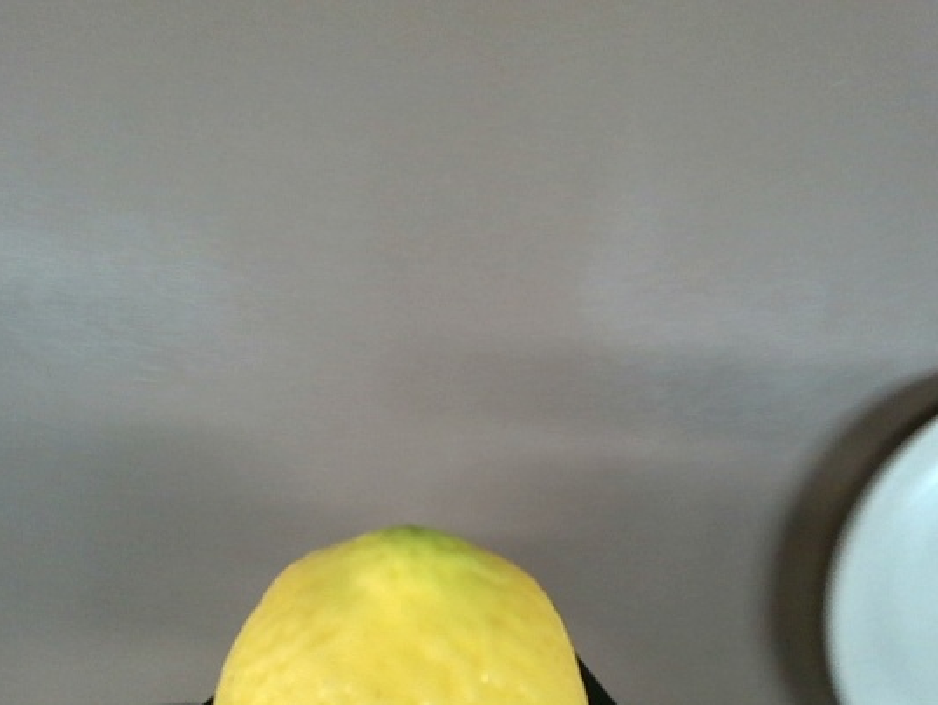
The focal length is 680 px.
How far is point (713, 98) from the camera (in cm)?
26.3
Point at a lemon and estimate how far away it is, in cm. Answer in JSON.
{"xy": [400, 693], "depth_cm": 9.4}
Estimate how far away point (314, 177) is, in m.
0.25
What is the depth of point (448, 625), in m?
0.10
